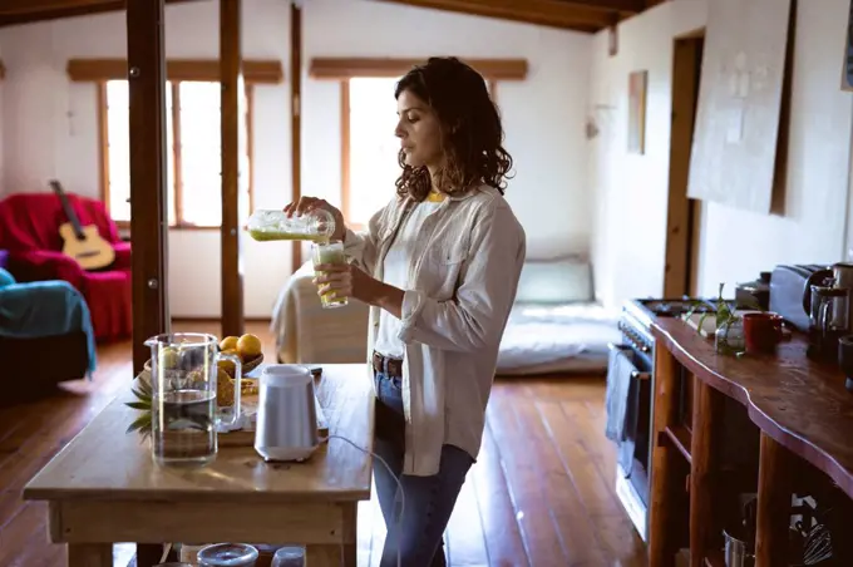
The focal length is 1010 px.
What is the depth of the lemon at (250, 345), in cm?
241.8
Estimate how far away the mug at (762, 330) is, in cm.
273.0
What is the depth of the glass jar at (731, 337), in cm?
276.0
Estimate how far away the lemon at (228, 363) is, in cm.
218.6
